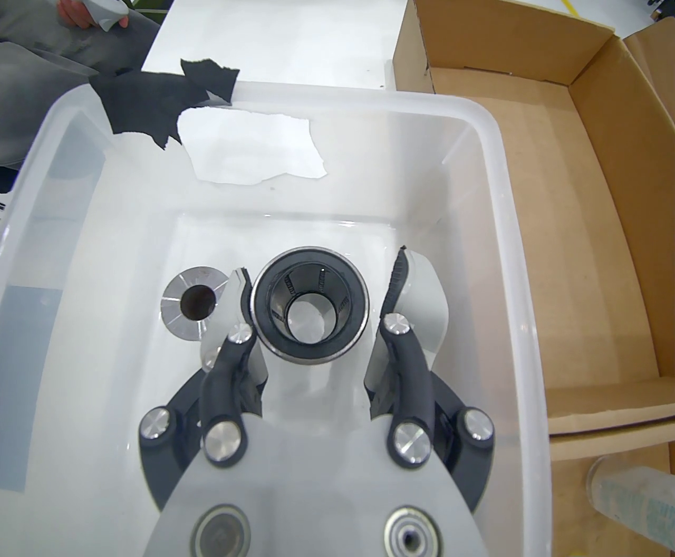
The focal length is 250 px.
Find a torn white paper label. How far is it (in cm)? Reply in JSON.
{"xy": [248, 151], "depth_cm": 13.7}
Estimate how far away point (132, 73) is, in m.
0.102
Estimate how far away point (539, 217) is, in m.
0.204
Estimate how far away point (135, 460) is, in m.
0.149
